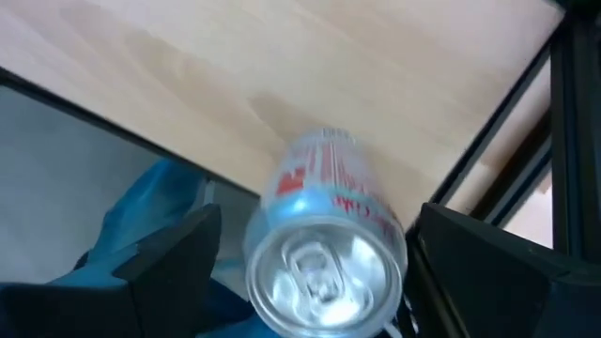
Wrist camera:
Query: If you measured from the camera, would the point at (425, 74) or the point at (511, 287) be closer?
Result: The point at (511, 287).
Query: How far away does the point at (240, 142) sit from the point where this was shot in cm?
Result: 22.3 cm.
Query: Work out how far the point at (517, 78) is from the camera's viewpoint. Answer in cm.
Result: 20.1 cm.
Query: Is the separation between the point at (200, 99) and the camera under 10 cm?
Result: No.
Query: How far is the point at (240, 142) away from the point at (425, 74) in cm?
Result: 13.5 cm.
